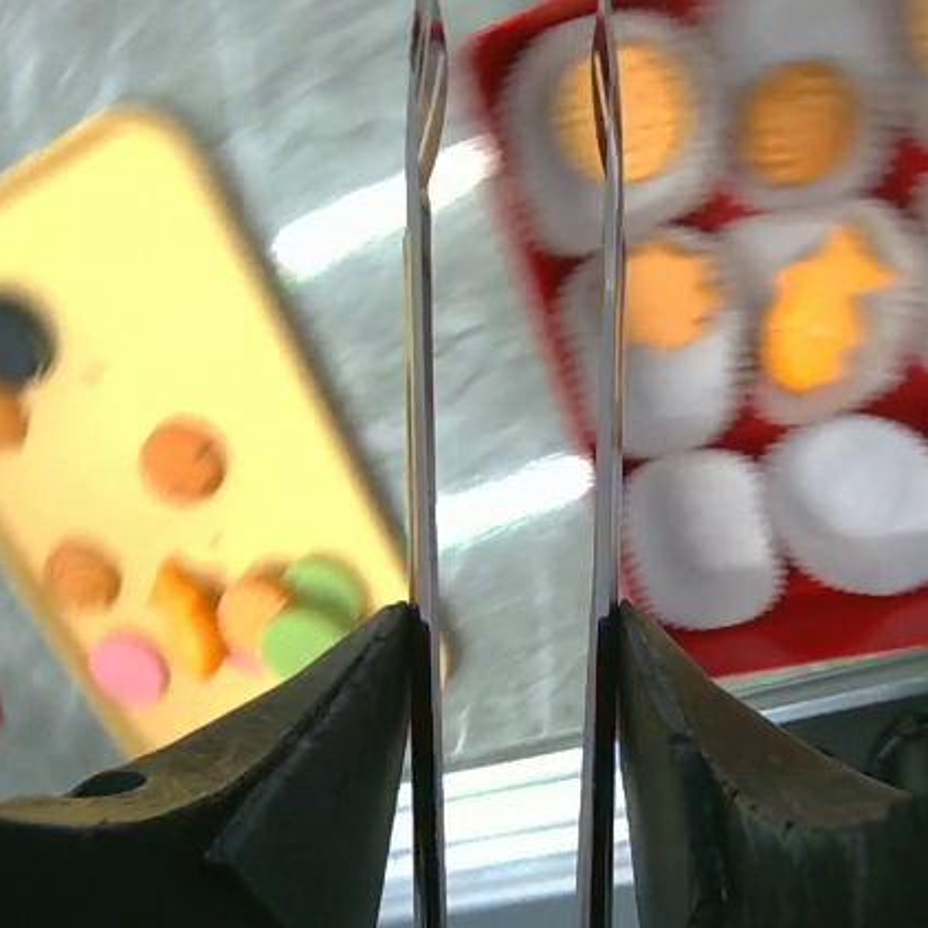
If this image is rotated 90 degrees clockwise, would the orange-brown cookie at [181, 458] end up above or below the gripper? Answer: Above.
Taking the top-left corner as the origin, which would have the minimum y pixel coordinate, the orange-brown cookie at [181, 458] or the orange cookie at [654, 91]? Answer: The orange cookie.
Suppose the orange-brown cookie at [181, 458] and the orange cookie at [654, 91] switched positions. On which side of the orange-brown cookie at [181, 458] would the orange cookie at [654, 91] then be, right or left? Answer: Left.
